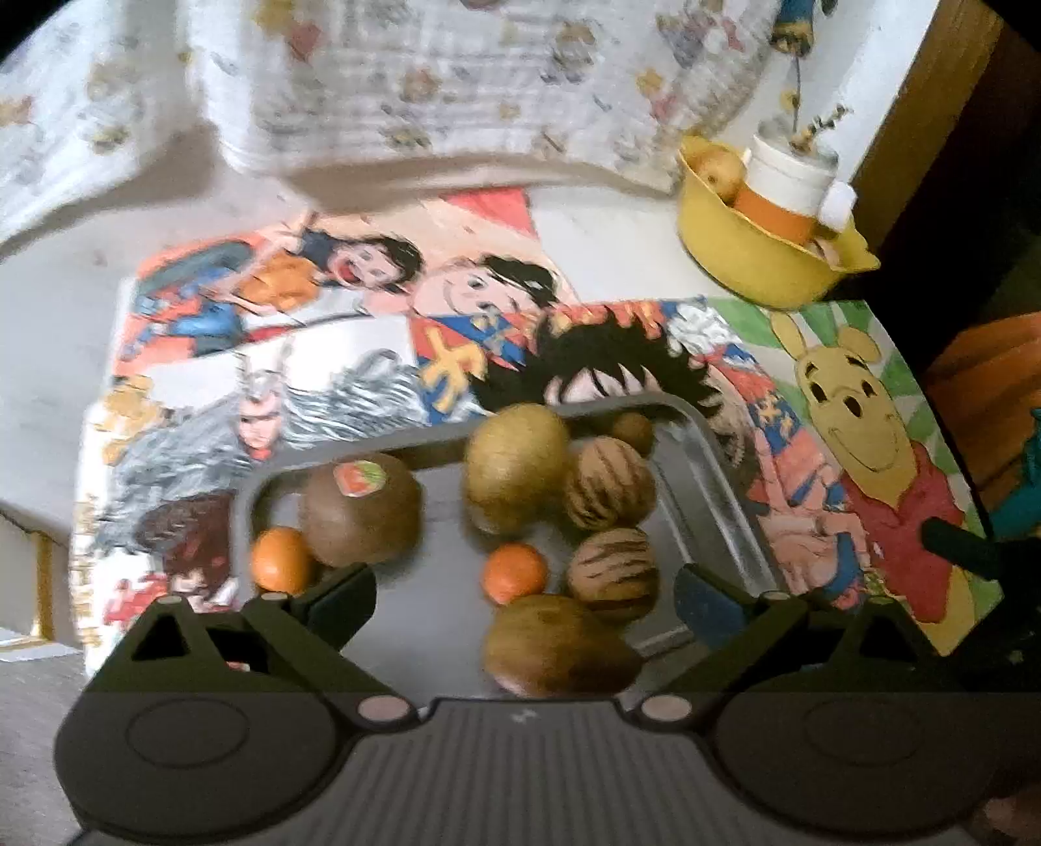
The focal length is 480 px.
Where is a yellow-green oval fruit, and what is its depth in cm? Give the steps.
Location: (514, 466)
Edges: (463, 471), (569, 471)
Apparent size = 569 − 463 = 106 px
Physical size ≈ 5.5 cm
Depth = focal length × physical size ÷ apparent size = 480 × 5.5 ÷ 106 = 24.9 cm
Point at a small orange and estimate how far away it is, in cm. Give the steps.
Location: (514, 573)
Edges: (481, 582), (546, 561)
Apparent size = √((546 − 481)² + (582 − 561)²) = 68 px
Physical size ≈ 3.5 cm
Depth = focal length × physical size ÷ apparent size = 480 × 3.5 ÷ 68 = 24.7 cm
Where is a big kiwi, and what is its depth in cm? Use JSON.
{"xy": [362, 508], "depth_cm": 21.7}
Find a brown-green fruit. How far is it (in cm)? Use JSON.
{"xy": [560, 645], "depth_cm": 19.9}
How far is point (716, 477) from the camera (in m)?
0.303
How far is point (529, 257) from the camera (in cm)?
39.8
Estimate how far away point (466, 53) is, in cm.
26.4
